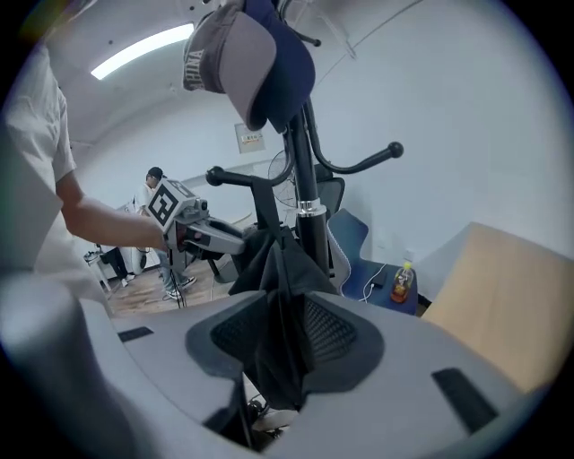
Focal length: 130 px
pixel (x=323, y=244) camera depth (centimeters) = 24
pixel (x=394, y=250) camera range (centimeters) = 102
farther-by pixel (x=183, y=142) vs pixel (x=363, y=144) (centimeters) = 79
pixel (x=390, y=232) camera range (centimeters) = 102
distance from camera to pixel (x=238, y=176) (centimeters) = 14
